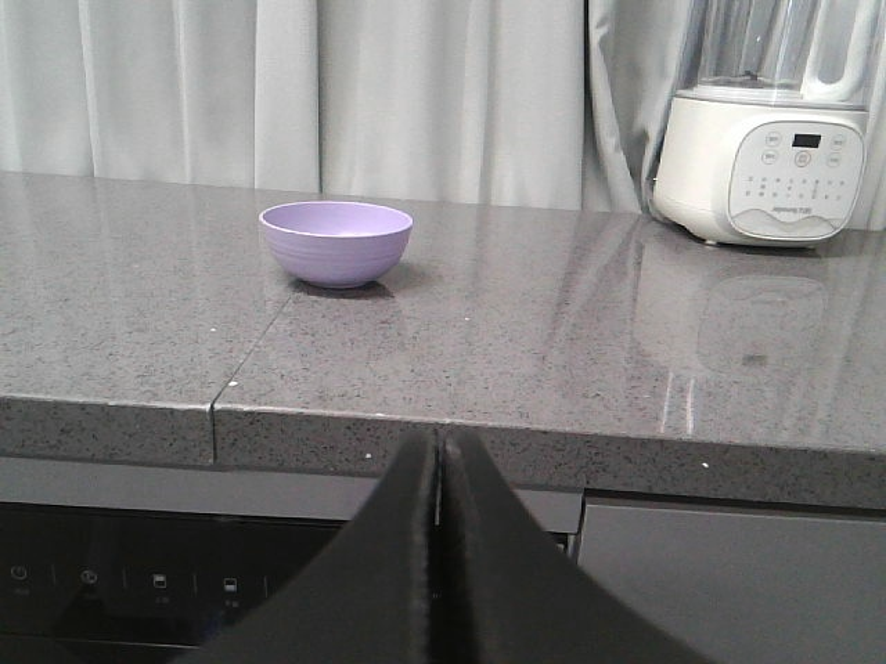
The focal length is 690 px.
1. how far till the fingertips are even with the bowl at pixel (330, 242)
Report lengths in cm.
43 centimeters from the fingertips.
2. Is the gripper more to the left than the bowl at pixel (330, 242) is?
No
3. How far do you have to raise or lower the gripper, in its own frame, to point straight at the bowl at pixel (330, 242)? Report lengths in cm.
The gripper should go 8 centimeters down.
